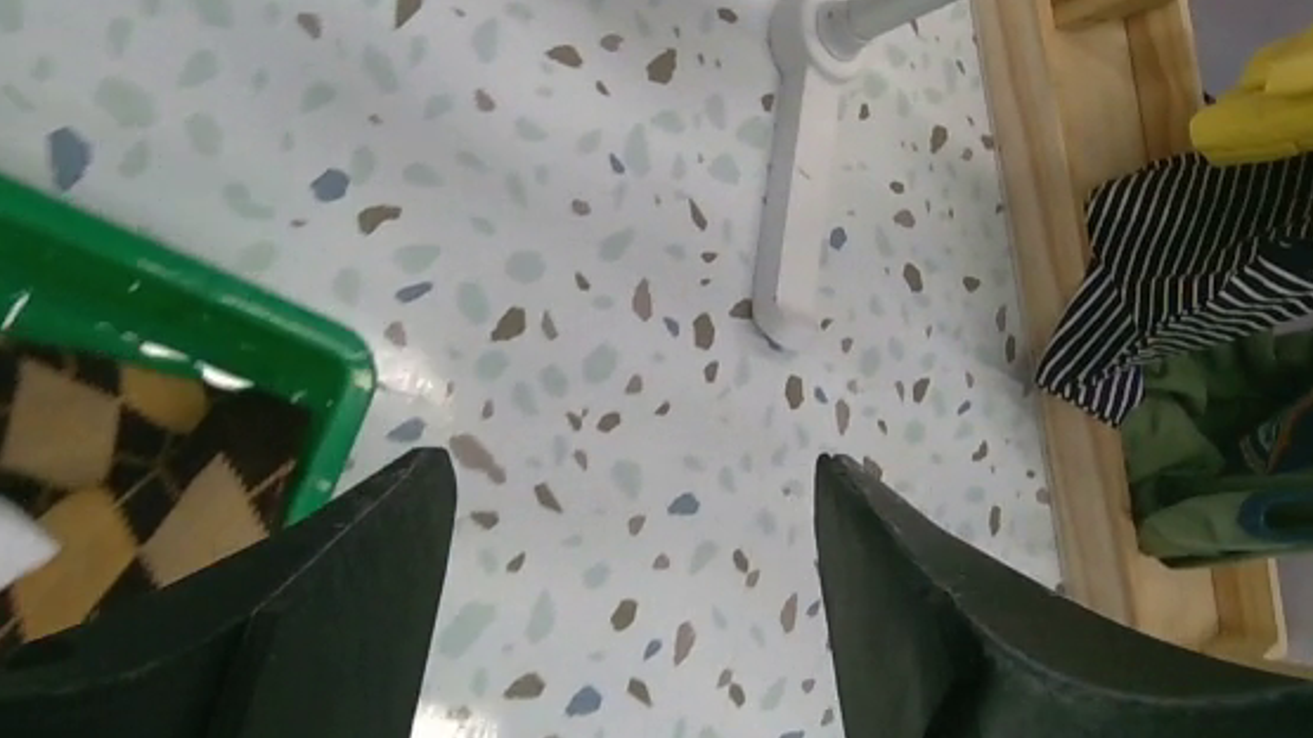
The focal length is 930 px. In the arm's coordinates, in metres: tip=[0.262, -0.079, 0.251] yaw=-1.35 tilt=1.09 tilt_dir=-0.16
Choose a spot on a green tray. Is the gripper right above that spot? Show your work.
Green tray: pixel (13, 263)
Where the gripper would land: (310, 451)
Gap right in the picture ≈ -0.082 m
Gap up in the picture ≈ 0.058 m
Picture right, in the arm's axes = (cos(yaw), sin(yaw)) = (cos(-1.35), sin(-1.35)) = (0.219, -0.976)
Picture up, in the arm's axes = (-sin(yaw), cos(yaw)) = (0.976, 0.219)
Move = gap right × picture right + gap up × picture up = -0.082 × (0.219, -0.976) + 0.058 × (0.976, 0.219) = (0.039, 0.093) m
Target = tip + move = (0.262, -0.079) + (0.039, 0.093) = (0.301, 0.014) m
Distance to move = √(0.039² + 0.093²) = 0.101 m
Lined up (within 0.02 m)? 0.101 ≥ 0.02, so no
